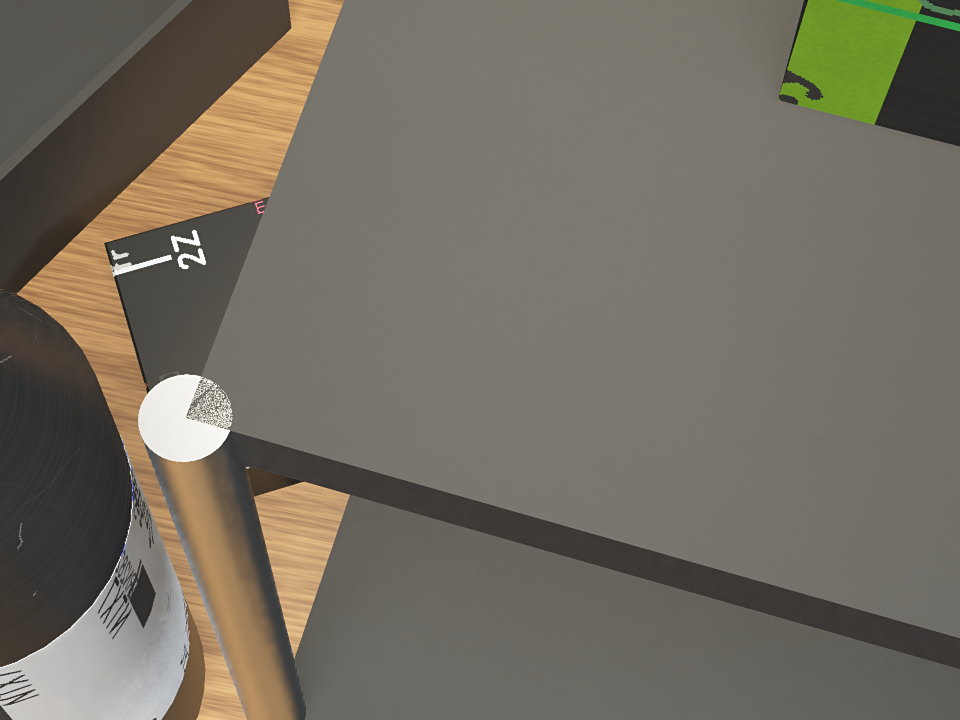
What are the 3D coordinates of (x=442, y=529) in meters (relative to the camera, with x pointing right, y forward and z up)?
(-0.008, 0.412, -0.035)

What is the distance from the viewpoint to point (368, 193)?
0.27 m

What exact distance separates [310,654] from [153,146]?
0.889 ft

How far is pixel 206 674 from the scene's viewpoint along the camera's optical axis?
571 mm

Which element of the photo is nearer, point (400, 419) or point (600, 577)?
point (400, 419)

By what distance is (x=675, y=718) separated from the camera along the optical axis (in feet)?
1.30

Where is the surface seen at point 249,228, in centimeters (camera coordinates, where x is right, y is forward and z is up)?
(-6.9, 59.8, 3.9)

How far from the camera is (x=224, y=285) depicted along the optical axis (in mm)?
591

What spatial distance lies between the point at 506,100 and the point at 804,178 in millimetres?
42

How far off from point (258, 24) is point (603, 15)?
0.38m

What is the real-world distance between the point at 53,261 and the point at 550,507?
404 millimetres

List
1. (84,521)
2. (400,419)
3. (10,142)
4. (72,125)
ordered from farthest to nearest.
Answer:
(10,142)
(72,125)
(84,521)
(400,419)

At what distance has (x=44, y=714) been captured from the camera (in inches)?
18.06

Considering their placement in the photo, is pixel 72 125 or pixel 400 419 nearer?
pixel 400 419

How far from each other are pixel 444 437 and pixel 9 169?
0.35 meters

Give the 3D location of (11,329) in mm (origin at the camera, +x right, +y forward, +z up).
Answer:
(-90, 382, 6)

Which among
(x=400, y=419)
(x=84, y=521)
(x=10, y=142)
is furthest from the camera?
(x=10, y=142)

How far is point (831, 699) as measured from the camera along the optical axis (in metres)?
0.40

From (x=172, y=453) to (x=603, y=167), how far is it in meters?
0.07

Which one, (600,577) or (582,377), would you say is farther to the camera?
(600,577)

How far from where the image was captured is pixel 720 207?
0.27 meters

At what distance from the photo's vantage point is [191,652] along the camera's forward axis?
540 millimetres

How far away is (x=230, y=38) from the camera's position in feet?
2.06
